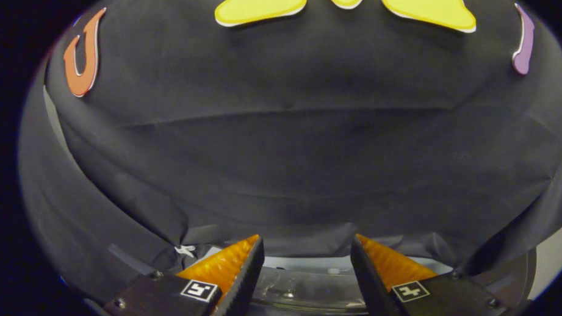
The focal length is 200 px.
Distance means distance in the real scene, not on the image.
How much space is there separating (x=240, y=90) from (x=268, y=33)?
121mm

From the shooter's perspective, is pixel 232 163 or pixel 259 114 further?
pixel 232 163

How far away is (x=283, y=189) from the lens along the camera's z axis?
472mm

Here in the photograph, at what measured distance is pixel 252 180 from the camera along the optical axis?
18.80 inches

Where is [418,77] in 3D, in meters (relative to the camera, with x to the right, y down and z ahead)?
(0.210, -0.152, 0.228)

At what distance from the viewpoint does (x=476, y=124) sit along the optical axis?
24.3cm

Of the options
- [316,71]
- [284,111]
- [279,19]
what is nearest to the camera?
[279,19]

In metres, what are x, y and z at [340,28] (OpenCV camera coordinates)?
(0.072, -0.208, 0.206)

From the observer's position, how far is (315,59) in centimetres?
25.2

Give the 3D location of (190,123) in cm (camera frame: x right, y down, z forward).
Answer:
(-20.0, -8.6, 39.3)

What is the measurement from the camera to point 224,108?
349 mm

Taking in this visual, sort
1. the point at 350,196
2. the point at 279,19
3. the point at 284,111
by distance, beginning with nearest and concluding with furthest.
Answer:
the point at 279,19 < the point at 284,111 < the point at 350,196

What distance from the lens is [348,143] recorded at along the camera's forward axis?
1.169 ft

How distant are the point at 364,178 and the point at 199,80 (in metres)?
0.410

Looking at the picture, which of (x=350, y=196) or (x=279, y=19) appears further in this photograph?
(x=350, y=196)

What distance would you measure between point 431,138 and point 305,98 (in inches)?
10.29

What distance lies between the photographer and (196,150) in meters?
0.451

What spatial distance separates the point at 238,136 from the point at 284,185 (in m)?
0.172

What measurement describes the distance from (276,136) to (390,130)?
0.217 metres

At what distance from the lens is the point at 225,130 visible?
39.1cm

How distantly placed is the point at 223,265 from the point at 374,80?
1.047 feet

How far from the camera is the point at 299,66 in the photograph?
10.46 inches
